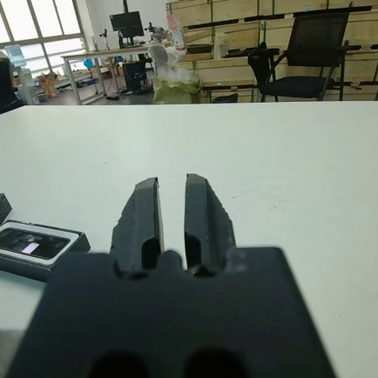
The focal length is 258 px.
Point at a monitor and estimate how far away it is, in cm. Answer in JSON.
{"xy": [122, 23], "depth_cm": 355.9}
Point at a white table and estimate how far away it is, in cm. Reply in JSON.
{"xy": [341, 156], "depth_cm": 38.3}
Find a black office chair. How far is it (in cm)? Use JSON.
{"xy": [312, 52], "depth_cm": 206.2}
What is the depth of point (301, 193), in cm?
31.3
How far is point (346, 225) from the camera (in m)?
0.26
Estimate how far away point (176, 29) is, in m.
2.71
